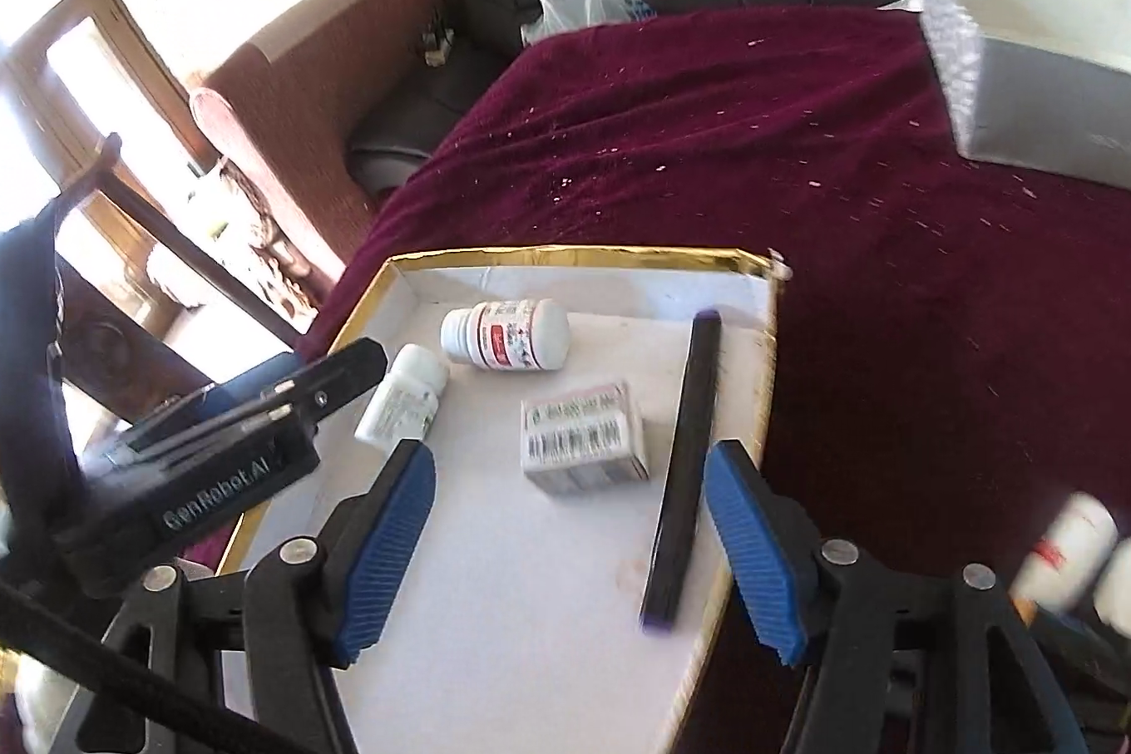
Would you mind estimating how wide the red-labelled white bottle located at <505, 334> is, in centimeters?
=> 3.4 cm.
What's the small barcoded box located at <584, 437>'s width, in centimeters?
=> 5.1 cm.
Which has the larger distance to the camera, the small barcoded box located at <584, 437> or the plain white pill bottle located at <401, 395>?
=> The plain white pill bottle.
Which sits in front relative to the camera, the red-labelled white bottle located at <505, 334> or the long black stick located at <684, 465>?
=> The long black stick.
